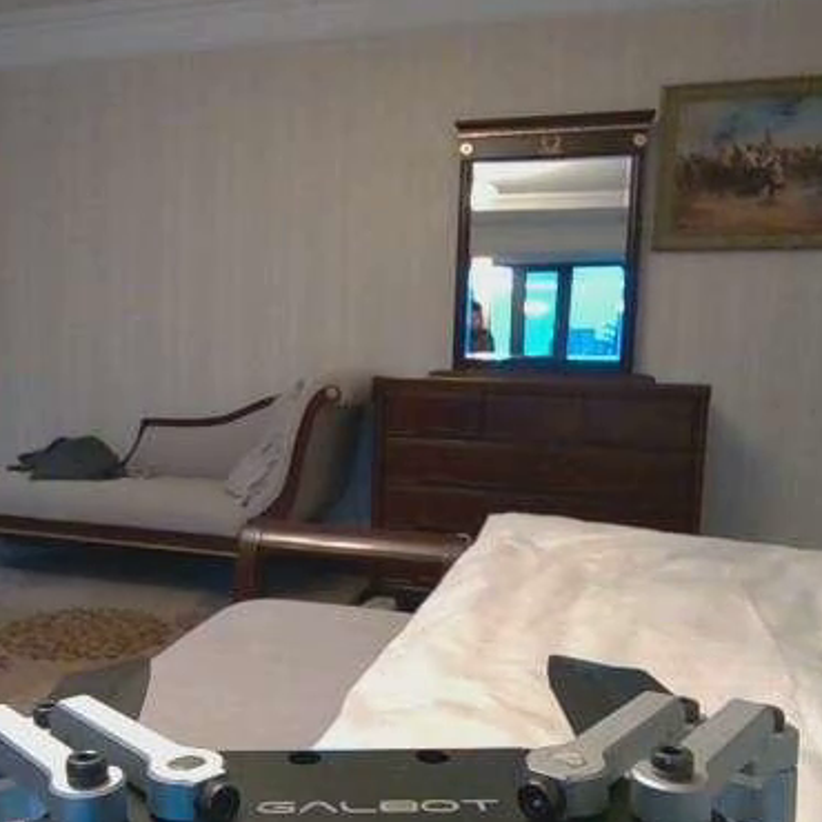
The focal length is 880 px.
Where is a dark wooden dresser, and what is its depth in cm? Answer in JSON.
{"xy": [598, 449], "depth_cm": 297.2}
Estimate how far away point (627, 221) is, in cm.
327.8
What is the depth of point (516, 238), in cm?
340.0
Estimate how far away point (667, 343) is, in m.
3.312
